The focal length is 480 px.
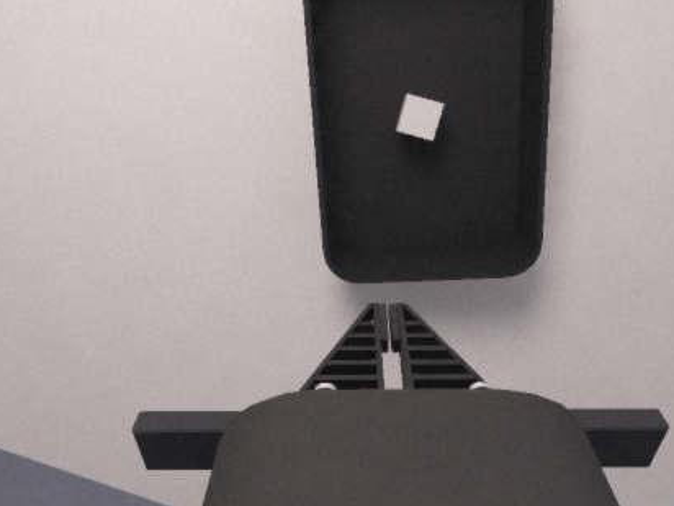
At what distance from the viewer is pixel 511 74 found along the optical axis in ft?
1.081

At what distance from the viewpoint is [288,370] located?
420mm

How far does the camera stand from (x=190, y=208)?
0.381m

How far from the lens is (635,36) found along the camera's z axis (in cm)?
31.8

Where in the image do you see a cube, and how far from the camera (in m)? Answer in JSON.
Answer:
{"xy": [419, 117], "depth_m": 0.319}

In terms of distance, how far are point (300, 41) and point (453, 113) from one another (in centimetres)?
12.0

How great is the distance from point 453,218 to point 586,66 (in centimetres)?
14.0

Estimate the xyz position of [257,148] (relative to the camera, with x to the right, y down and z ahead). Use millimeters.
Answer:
(-59, -79, 362)

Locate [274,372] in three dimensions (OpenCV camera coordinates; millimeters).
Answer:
(-53, 102, 421)

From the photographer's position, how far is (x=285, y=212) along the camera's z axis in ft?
1.235

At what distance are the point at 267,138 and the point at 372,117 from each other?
0.079m

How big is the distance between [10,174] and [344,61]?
0.273 meters

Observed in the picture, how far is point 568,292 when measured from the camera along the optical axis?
0.379 metres

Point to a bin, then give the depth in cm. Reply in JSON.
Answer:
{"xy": [447, 46], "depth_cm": 32.7}

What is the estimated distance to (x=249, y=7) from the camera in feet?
1.090

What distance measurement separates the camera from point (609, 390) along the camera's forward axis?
0.403m
